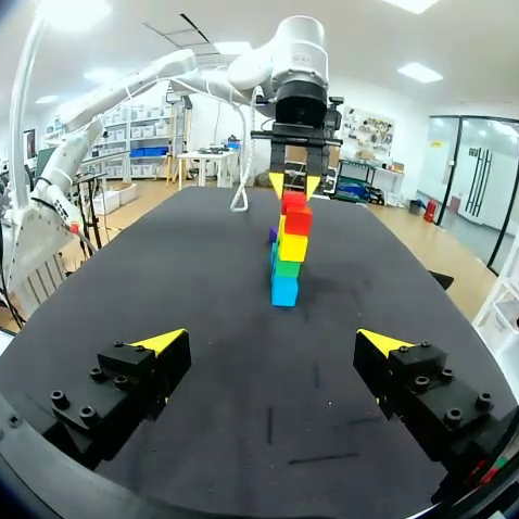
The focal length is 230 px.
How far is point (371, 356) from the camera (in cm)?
8.4
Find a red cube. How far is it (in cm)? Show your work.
Pixel: (299, 216)
Opposite edges: (285, 219), (312, 222)
Apparent span = √((312 − 285)² + (222 − 219)²) = 27 px
True span ≈ 3.2 cm
Distance from the camera = focal length × true span / apparent span = 230 × 3.2 / 27 = 27.3 cm
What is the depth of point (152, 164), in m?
3.893
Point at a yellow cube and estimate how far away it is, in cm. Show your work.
Pixel: (293, 244)
Opposite edges: (279, 245), (306, 250)
Apparent span = √((306 − 279)² + (250 − 245)²) = 27 px
True span ≈ 3.4 cm
Distance from the camera = focal length × true span / apparent span = 230 × 3.4 / 27 = 29.0 cm
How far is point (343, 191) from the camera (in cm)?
399.5
